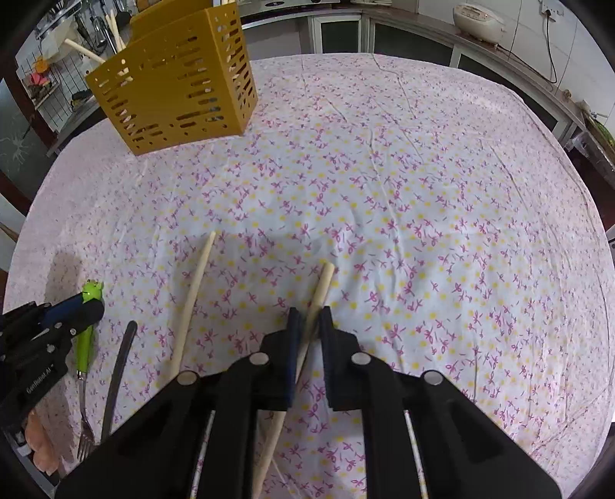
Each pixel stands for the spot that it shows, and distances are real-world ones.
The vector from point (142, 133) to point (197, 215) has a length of 5.7 inches.
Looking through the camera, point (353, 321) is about 4.8 inches away.
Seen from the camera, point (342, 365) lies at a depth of 3.0 inches.
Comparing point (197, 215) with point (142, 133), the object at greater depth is point (142, 133).
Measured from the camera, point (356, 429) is 3.8 inches away.
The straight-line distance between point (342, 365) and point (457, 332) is 3.4 inches.
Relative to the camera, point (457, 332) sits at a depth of 4.5 inches.
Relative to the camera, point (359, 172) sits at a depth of 6.5 inches.
